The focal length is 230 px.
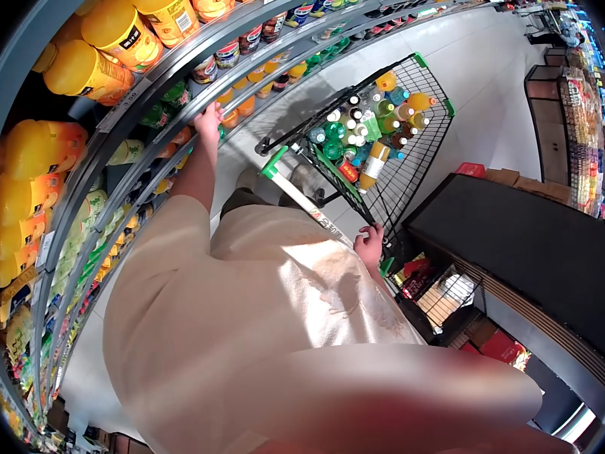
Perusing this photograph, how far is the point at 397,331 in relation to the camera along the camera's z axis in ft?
0.901

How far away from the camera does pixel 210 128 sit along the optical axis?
53.3cm

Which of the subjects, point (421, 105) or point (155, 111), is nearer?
point (155, 111)

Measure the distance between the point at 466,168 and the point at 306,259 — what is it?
89.12 inches

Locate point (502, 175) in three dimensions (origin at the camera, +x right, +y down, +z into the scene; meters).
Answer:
(1.980, -0.525, 1.635)

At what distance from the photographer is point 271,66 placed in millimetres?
800

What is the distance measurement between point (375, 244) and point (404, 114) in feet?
2.345

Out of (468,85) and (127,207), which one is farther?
(468,85)

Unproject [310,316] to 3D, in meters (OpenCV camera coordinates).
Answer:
(0.008, 0.091, 0.223)

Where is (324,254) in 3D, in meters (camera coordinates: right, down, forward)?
(0.034, 0.043, 0.362)

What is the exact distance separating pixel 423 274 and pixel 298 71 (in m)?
1.777

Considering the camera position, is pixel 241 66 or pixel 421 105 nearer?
pixel 241 66

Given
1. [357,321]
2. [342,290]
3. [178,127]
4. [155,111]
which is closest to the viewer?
[357,321]

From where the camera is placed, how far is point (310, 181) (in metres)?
1.591

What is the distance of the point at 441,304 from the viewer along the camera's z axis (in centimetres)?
123.2

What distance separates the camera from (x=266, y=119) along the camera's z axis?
54.18 inches

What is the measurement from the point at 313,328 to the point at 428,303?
56.35 inches

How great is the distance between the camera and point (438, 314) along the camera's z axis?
1247 mm

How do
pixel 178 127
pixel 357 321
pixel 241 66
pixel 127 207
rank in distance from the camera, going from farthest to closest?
pixel 127 207 > pixel 178 127 > pixel 241 66 > pixel 357 321

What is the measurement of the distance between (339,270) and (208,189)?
1.068 ft

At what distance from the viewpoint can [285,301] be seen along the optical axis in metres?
0.222

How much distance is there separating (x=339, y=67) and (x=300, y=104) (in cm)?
44.3

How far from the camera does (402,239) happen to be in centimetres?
196.7
